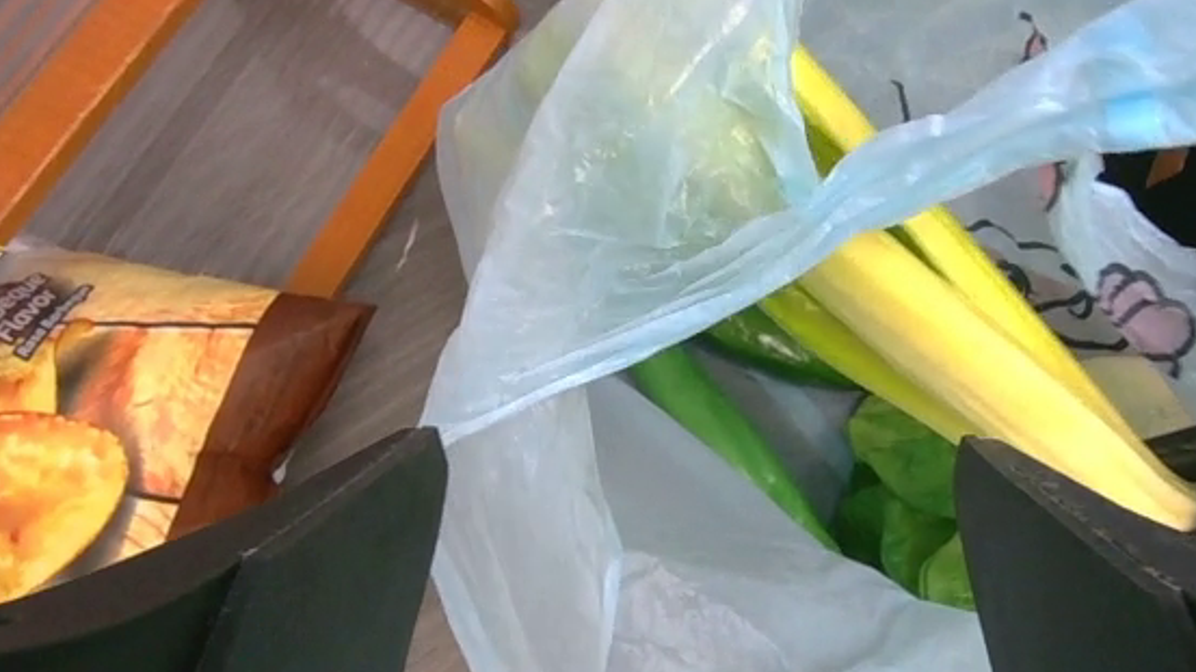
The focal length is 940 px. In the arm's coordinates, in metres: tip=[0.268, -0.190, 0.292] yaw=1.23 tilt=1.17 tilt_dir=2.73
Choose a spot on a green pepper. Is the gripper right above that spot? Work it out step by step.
Green pepper: at (671, 381)
Spot straight below the gripper: (604, 557)
Error right in the image ≈ 0.025 m
Error up in the image ≈ 0.075 m
Image right, in the arm's axes = (cos(yaw), sin(yaw)) = (cos(1.23), sin(1.23)) = (0.334, 0.942)
Image up, in the arm's axes = (-sin(yaw), cos(yaw)) = (-0.942, 0.334)
Move = error right × image right + error up × image up = 0.025 × (0.334, 0.942) + 0.075 × (-0.942, 0.334) = (-0.062, 0.049) m
New position = tip + move = (0.268, -0.190) + (-0.062, 0.049) = (0.206, -0.141) m
Length of the move = √((-0.062)² + 0.049²) = 0.079 m
Lined up (within 0.02 m)? 0.079 ≥ 0.02, so no
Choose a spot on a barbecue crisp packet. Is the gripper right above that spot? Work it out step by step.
Barbecue crisp packet: at (104, 402)
Spot straight below the gripper: (604, 557)
Error right in the image ≈ -0.173 m
Error up in the image ≈ 0.043 m
Image right, in the arm's axes = (cos(yaw), sin(yaw)) = (cos(1.23), sin(1.23)) = (0.334, 0.942)
Image up, in the arm's axes = (-sin(yaw), cos(yaw)) = (-0.942, 0.334)
Move = error right × image right + error up × image up = -0.173 × (0.334, 0.942) + 0.043 × (-0.942, 0.334) = (-0.098, -0.149) m
New position = tip + move = (0.268, -0.190) + (-0.098, -0.149) = (0.170, -0.339) m
Length of the move = √((-0.098)² + (-0.149)²) = 0.178 m
Lined up (within 0.02 m)? 0.178 ≥ 0.02, so no
